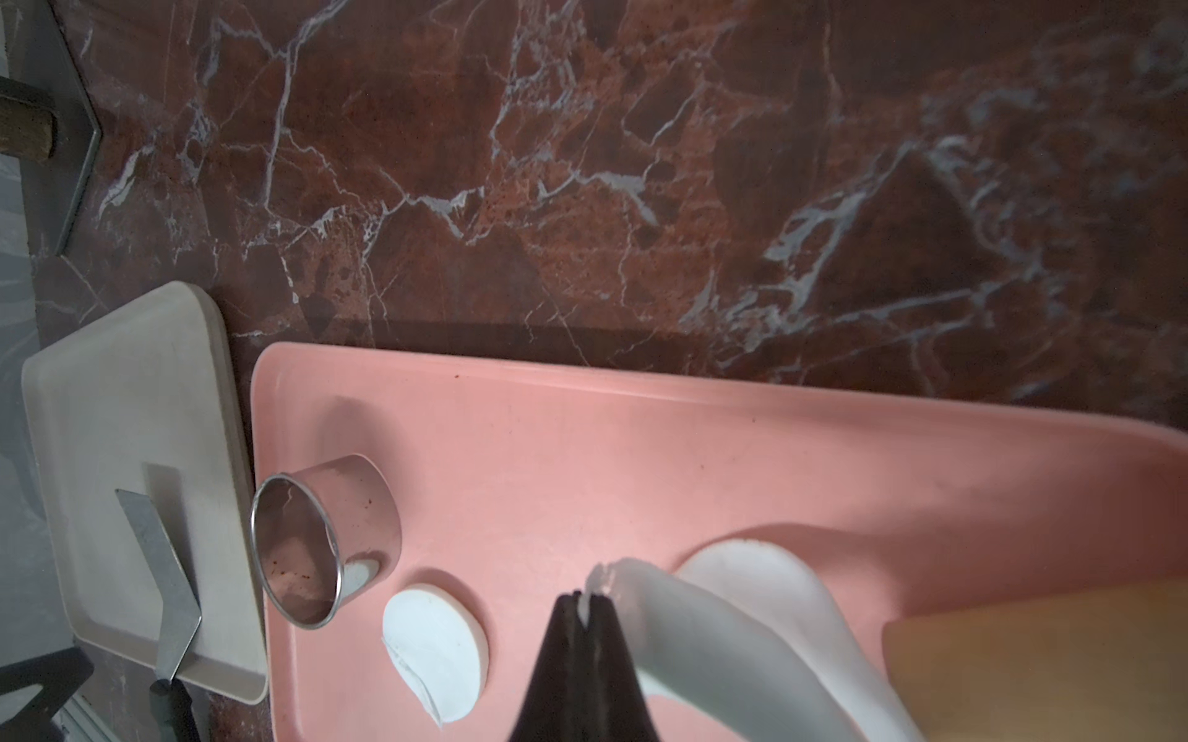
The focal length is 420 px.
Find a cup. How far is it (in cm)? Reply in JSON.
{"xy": [315, 498], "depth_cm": 18.8}
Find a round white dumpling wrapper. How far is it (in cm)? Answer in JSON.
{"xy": [435, 640], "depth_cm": 20.5}
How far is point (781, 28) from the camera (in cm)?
12.7
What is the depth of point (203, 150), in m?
0.269
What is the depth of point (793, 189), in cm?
13.0
